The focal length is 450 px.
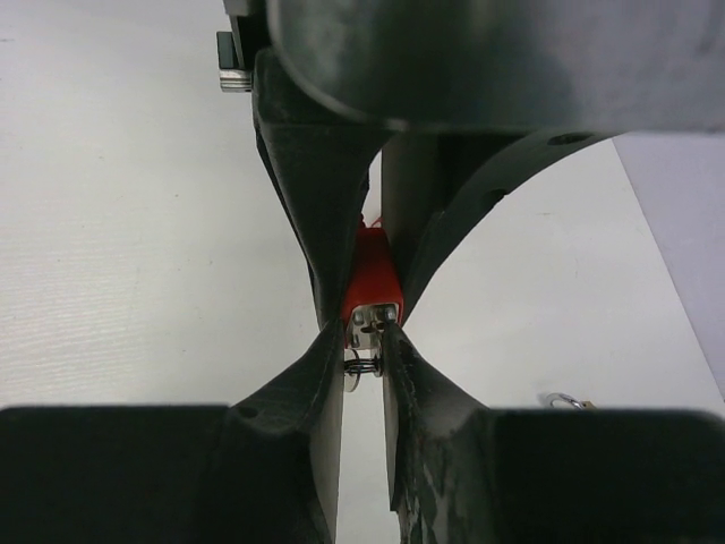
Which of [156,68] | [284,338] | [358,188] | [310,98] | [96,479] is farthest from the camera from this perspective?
[156,68]

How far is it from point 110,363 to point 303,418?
0.860 ft

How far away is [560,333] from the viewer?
0.454m

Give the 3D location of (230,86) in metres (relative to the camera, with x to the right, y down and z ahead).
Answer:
(-0.043, -0.060, 0.139)

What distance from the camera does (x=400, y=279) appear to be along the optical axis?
5.77 inches

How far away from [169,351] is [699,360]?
23.42 inches

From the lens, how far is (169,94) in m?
0.359

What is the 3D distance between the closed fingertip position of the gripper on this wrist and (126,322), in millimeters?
213

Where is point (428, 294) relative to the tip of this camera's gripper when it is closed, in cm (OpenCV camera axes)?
(5.7, -0.3, 25.2)

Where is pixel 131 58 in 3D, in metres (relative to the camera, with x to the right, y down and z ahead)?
(-0.191, -0.178, 0.356)

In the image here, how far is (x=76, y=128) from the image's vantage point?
320 mm

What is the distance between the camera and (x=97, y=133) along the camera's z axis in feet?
1.065

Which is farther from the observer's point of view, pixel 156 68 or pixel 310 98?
pixel 156 68

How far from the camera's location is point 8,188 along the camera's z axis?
28.9cm

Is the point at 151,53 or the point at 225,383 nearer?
the point at 225,383

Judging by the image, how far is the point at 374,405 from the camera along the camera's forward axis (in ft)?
1.129

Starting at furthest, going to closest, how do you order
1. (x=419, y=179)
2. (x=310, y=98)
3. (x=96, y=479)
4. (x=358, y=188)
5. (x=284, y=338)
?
(x=284, y=338) > (x=419, y=179) > (x=358, y=188) > (x=310, y=98) > (x=96, y=479)

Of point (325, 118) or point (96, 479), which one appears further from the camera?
point (325, 118)

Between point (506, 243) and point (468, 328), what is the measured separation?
115mm

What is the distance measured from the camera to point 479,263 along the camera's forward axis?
1.443 ft

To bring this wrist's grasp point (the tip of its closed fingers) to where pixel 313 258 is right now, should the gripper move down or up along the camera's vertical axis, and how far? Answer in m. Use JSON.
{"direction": "up", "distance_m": 0.024}

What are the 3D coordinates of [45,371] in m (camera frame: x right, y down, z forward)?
(-0.193, 0.057, 0.264)

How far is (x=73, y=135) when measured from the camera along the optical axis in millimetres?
317

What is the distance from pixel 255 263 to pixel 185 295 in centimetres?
5.7

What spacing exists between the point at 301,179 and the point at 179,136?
1.001 feet

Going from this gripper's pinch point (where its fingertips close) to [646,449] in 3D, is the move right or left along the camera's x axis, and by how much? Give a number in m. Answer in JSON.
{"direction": "right", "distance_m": 0.021}

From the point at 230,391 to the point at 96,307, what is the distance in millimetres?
103
